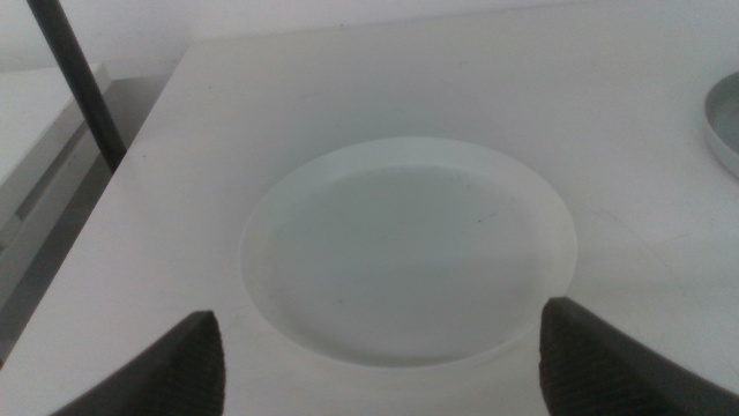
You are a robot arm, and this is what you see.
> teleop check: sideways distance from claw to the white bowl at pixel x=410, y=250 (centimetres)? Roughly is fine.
right by 2
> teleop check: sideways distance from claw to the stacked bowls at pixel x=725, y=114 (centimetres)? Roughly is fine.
right by 26
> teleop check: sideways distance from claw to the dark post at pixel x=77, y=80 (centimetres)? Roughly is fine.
left by 22
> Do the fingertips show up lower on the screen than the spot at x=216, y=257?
Yes.
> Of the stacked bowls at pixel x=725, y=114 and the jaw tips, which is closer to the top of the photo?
The stacked bowls at pixel x=725, y=114.
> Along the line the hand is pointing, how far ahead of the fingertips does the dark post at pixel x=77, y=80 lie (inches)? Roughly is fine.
12
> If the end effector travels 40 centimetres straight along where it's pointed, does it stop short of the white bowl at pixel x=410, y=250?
No.
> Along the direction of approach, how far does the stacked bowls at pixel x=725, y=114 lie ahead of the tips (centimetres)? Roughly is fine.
28
